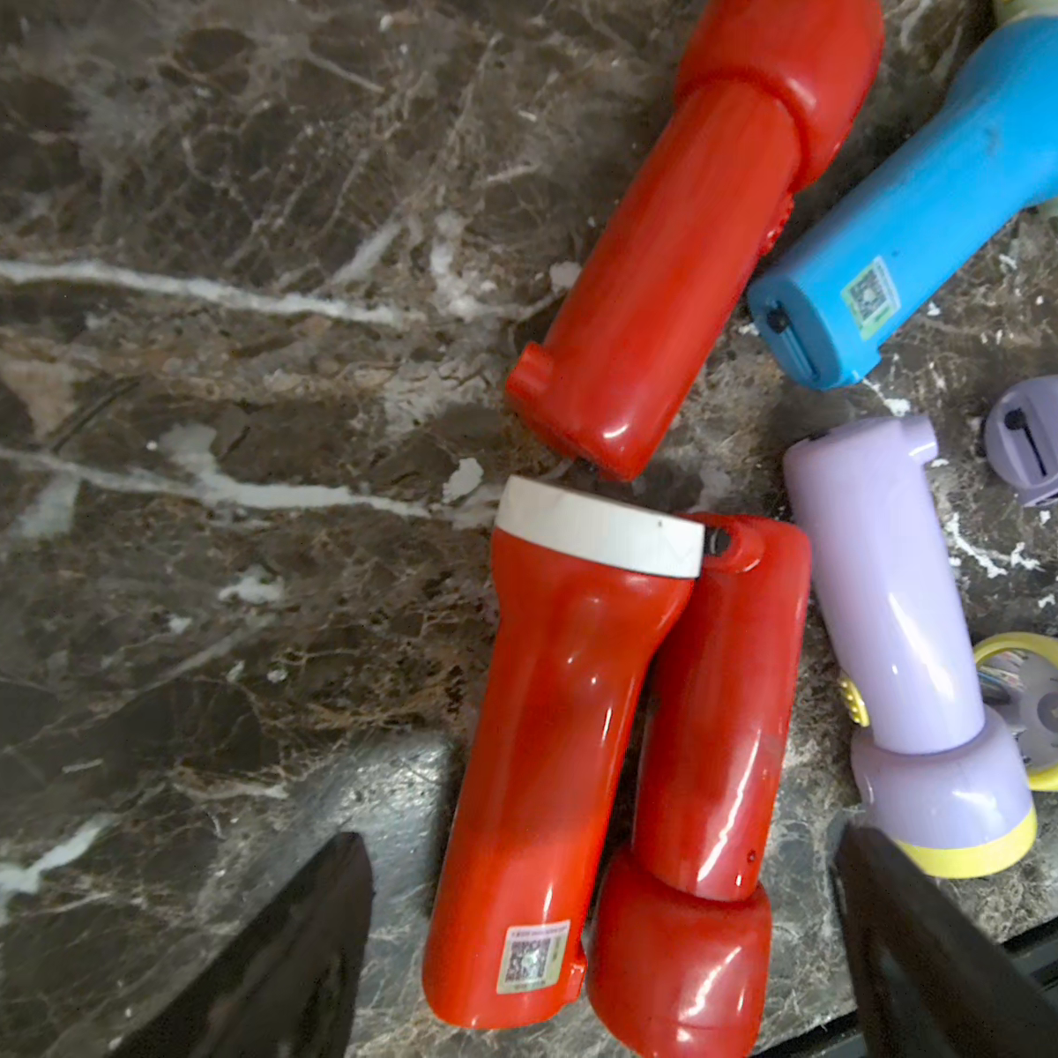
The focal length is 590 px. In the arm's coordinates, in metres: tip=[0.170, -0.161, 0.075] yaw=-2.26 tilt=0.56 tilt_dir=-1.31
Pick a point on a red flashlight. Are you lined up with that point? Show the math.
Red flashlight: pixel (782, 60)
Spot straight below the gripper: (544, 771)
Error right in the picture ≈ 0.054 m
Error up in the picture ≈ 0.148 m
Picture right, in the arm's axes = (cos(yaw), sin(yaw)) = (cos(-2.26), sin(-2.26)) = (-0.636, -0.772)
Picture up, in the arm's axes = (-sin(yaw), cos(yaw)) = (0.772, -0.636)
Move = error right * picture right + error up * picture up = 0.054 * (-0.636, -0.772) + 0.148 * (0.772, -0.636) = (0.080, -0.136) m
New position = tip + move = (0.170, -0.161) + (0.080, -0.136) = (0.250, -0.297) m
Length of the move = sqrt(0.080^2 + (-0.136)^2) = 0.158 m
Lined up (within 0.02 m)? 0.158 >= 0.02, so no
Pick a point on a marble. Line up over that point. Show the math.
Marble: pixel (171, 255)
Spot straight below the gripper: (544, 771)
Error right in the picture ≈ -0.076 m
Error up in the picture ≈ 0.106 m
Picture right, in the arm's axes = (cos(yaw), sin(yaw)) = (cos(-2.26), sin(-2.26)) = (-0.636, -0.772)
Picture up, in the arm's axes = (-sin(yaw), cos(yaw)) = (0.772, -0.636)
Move = error right * picture right + error up * picture up = -0.076 * (-0.636, -0.772) + 0.106 * (0.772, -0.636) = (0.130, -0.009) m
New position = tip + move = (0.170, -0.161) + (0.130, -0.009) = (0.300, -0.170) m
Length of the move = sqrt(0.130^2 + (-0.009)^2) = 0.130 m
Already lined up (within 0.02 m)? 0.130 >= 0.02, so no
